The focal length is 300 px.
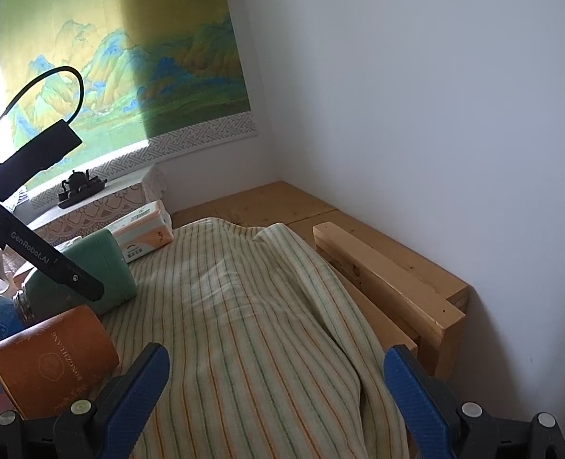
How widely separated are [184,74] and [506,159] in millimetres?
1577

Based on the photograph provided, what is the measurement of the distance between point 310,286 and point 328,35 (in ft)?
3.171

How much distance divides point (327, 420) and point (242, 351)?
0.226 feet

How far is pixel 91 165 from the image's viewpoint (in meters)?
1.419

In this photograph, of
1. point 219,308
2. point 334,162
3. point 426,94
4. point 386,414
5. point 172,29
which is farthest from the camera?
point 172,29

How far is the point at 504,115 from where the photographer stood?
17.12 inches

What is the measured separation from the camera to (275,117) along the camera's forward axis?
159.0 centimetres

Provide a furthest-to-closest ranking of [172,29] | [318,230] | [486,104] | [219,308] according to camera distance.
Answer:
1. [172,29]
2. [486,104]
3. [318,230]
4. [219,308]

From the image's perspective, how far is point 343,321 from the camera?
20.9 centimetres

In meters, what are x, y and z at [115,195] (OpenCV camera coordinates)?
(-0.577, -0.134, 0.911)

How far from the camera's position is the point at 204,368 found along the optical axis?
16.1 centimetres

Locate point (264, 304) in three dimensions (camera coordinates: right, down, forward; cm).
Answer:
(-1.4, 5.7, 22.1)

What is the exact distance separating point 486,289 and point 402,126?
0.480m

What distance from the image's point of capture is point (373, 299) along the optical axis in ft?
0.919

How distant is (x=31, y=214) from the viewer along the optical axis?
1.322 m

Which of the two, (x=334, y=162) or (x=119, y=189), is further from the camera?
(x=334, y=162)

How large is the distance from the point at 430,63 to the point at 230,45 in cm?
130.4

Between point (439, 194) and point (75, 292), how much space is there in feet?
2.547

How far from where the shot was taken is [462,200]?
2.036 ft

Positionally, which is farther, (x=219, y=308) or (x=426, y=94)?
(x=426, y=94)

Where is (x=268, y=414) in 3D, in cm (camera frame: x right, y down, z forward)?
(-0.7, 9.4, 13.0)

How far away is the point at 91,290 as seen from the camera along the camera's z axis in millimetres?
213

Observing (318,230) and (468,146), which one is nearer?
(318,230)
